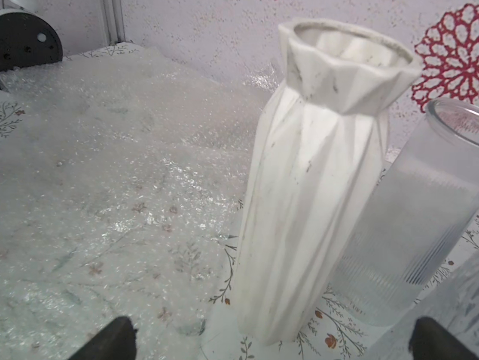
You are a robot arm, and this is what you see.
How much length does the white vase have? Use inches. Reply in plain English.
9.5 in.

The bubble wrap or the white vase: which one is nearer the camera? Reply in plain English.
The white vase is the nearer one.

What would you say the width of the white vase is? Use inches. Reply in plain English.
About 2.6 in.

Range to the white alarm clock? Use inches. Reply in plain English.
The depth is 16.2 in.

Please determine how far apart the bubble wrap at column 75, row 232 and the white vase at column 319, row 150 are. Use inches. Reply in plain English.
Around 11.8 in.

